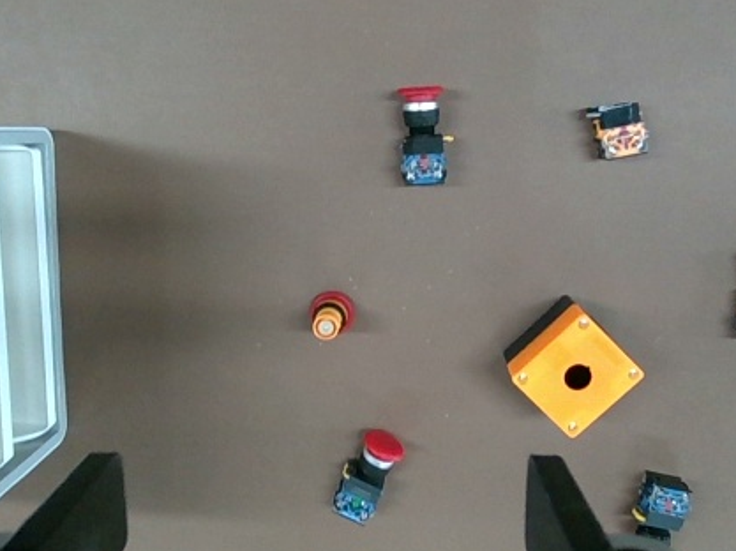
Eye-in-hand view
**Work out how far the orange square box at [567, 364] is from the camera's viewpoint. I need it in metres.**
Approx. 0.534 m.

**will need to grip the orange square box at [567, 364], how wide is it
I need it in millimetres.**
Approx. 88 mm.

